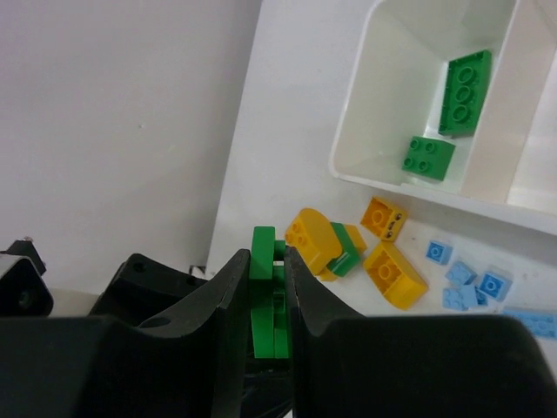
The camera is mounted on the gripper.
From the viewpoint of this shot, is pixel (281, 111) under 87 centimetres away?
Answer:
Yes.
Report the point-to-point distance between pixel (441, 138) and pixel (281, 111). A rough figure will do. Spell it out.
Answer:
Twenty-nine centimetres.
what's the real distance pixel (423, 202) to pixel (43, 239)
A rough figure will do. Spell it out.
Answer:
Sixty-five centimetres.
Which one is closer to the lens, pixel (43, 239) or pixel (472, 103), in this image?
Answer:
Pixel (472, 103).
